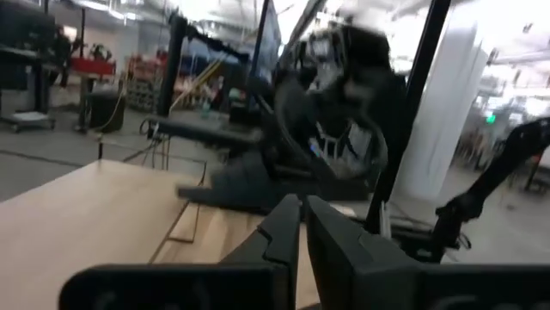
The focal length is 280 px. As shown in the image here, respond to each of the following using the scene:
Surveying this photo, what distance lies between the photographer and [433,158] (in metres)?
3.656

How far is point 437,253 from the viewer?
0.842 m

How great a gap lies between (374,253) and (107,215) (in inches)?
16.04

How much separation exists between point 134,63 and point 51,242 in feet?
13.896

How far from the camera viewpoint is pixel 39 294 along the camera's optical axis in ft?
0.796

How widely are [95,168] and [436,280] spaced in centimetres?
58.5

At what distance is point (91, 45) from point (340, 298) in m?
4.820

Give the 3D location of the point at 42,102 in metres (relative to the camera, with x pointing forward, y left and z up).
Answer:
(3.592, 3.065, 0.732)

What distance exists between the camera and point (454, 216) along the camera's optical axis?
0.821 metres

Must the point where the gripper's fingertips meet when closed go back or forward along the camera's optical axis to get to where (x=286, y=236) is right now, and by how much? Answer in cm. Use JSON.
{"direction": "back", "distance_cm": 4.0}

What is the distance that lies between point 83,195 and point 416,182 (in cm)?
401.1

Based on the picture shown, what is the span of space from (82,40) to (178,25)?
3.605 m

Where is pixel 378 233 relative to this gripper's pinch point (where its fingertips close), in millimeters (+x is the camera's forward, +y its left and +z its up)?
(680, -278, -196)

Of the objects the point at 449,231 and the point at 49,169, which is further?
the point at 49,169

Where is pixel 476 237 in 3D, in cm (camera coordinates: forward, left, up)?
(284.2, -205.5, -81.4)

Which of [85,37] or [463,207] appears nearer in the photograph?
[463,207]

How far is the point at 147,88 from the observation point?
154.70 inches

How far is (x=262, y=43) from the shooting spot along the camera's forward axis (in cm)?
120.5

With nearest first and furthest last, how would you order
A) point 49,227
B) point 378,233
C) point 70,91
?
1. point 49,227
2. point 378,233
3. point 70,91

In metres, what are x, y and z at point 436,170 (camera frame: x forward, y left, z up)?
(3.669, -2.106, -0.169)

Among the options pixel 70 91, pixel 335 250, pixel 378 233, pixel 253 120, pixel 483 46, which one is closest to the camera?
pixel 335 250

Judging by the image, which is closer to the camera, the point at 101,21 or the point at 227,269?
the point at 227,269

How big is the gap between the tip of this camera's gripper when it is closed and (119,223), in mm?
345

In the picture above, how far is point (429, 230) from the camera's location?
879 mm

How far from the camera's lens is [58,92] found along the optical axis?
3911mm

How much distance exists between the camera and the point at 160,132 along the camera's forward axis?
1215 millimetres

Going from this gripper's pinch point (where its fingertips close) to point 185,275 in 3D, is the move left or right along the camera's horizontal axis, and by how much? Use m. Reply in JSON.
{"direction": "left", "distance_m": 0.022}
